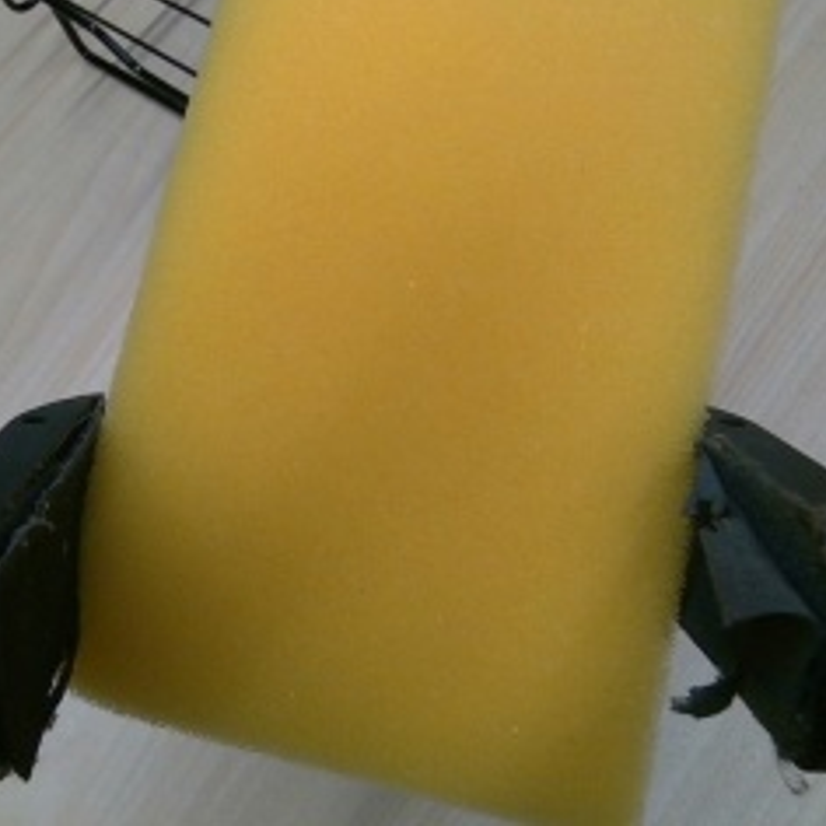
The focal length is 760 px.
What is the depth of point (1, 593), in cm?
6.8
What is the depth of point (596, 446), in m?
0.081
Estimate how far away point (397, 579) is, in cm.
8.2
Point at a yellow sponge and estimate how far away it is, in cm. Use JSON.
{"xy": [393, 474], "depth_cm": 8.3}
